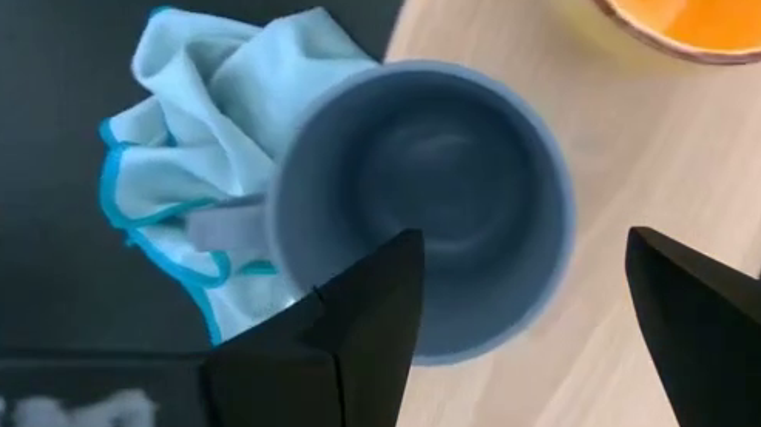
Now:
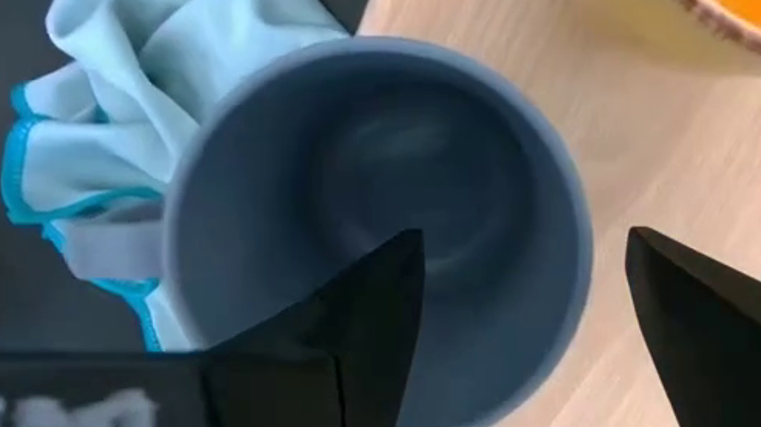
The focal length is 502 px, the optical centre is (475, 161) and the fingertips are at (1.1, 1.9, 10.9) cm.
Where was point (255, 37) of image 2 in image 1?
[300, 70]
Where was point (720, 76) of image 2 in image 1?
[679, 76]
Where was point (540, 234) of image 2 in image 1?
[539, 223]
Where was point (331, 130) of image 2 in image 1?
[370, 138]
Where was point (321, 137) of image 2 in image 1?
[363, 144]
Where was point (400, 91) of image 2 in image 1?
[424, 103]
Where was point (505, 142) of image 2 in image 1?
[511, 142]
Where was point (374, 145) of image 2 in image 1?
[404, 149]
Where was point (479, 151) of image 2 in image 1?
[490, 147]
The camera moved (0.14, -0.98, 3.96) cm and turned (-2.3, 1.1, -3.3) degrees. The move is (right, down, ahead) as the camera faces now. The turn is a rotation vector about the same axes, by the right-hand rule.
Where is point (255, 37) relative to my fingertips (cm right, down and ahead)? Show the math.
In image 1: (300, 70)
Lens distortion: small
With the camera's turn undone = (300, 70) rotated by (2.3, -1.1, 3.3) degrees = (294, 38)
Disparity in x = 294 - 255 = 39 px
Pixels from centre = 294 - 475 = -181 px
Depth = (focal length × move right - pixels from centre × move ahead) / disparity = (502 × 0.14 - (-181) × 3.96) / 39 = (70.28 - (-716.76)) / 39 = 787.04 / 39 = 20.2 cm
Right of the camera = (x - centre x) × depth / focal length = (255 - 475) × 20.2 / 502 = -8.9 cm
Down from the camera = (y - centre y) × depth / focal length = (37 - 161) × 20.2 / 502 = -5.0 cm
From the fingertips = (right, down, depth) - fingertips = (-8.9, -5.0, 20.2) - (1.1, 1.9, 10.9) = (-10.0, -6.9, 9.3) cm
Between the fingers? no
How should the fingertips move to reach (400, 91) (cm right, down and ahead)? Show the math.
In image 1: (424, 103)
Lens distortion: small
With the camera's turn undone = (424, 103) rotated by (2.3, -1.1, 3.3) degrees = (418, 79)
Disparity in x = 418 - 400 = 18 px
Pixels from centre = 418 - 475 = -57 px
Depth = (focal length × move right - pixels from centre × move ahead) / disparity = (502 × 0.14 - (-57) × 3.96) / 18 = (70.28 - (-225.72)) / 18 = 296 / 18 = 16.4 cm
Right of the camera = (x - centre x) × depth / focal length = (400 - 475) × 16.4 / 502 = -2.5 cm
Down from the camera = (y - centre y) × depth / focal length = (91 - 161) × 16.4 / 502 = -2.3 cm
From the fingertips = (right, down, depth) - fingertips = (-2.5, -2.3, 16.4) - (1.1, 1.9, 10.9) = (-3.6, -4.2, 5.5) cm
Between the fingers? no
